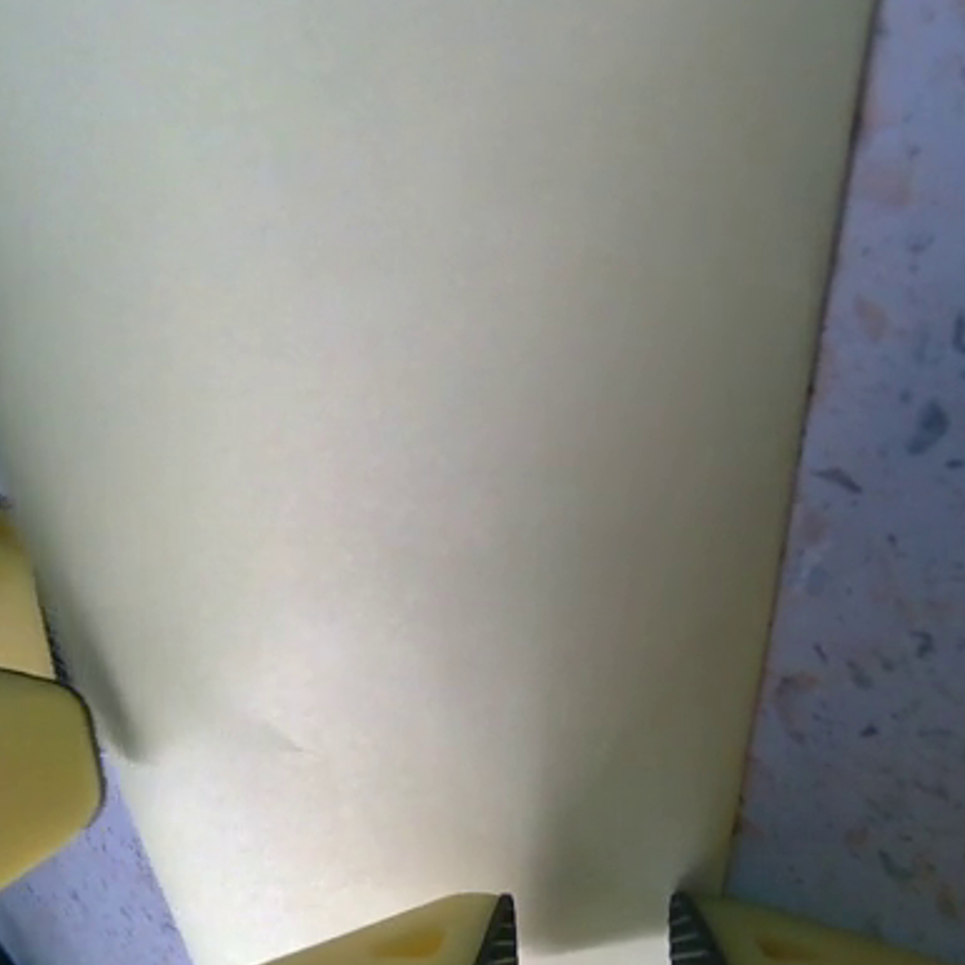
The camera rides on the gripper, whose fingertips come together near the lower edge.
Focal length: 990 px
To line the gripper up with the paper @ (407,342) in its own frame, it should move 1.5 centimetres to the left and 5.5 centimetres up.
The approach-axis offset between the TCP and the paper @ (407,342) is 0.5 centimetres.
